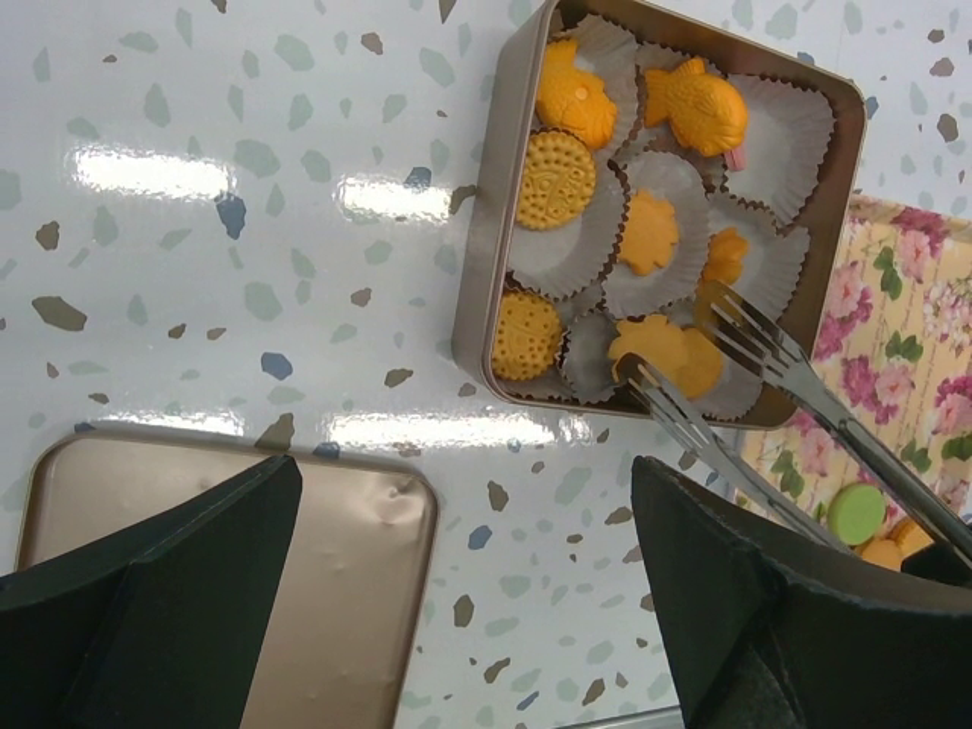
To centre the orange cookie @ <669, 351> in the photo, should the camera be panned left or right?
right
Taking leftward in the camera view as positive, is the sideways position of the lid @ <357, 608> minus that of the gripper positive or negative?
positive
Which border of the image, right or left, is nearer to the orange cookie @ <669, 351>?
right
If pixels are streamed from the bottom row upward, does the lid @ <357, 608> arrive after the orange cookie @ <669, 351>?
no
